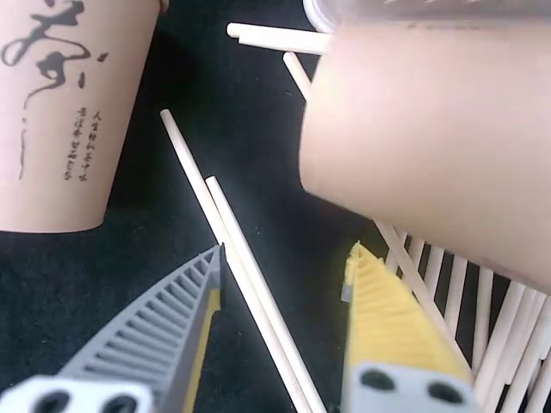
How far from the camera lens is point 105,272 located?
0.572ft

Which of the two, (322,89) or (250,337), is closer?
(322,89)

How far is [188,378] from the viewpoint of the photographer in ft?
0.284

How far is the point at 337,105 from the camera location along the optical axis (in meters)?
0.105

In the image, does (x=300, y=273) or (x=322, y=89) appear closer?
(x=322, y=89)

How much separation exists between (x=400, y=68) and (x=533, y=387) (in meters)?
0.158

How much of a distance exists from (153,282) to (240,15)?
0.126 m

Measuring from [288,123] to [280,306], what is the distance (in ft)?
0.267

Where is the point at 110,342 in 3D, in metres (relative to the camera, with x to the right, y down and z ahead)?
(-0.034, 0.031, 0.086)

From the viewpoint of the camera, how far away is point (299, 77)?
0.173 meters

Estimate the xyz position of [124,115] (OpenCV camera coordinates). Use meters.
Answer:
(-0.054, -0.033, 0.151)

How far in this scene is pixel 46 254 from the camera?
17.5 cm

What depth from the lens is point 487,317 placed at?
0.170 meters

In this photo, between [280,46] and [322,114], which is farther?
[280,46]

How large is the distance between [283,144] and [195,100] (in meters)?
0.045

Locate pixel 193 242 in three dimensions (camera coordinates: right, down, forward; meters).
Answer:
(-0.032, 0.018, 0.174)

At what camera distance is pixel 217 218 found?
0.562 ft

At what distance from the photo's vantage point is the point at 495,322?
0.170 m

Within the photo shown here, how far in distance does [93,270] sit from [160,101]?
8.1cm

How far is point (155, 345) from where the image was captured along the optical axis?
0.085m

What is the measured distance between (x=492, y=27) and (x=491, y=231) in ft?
0.157
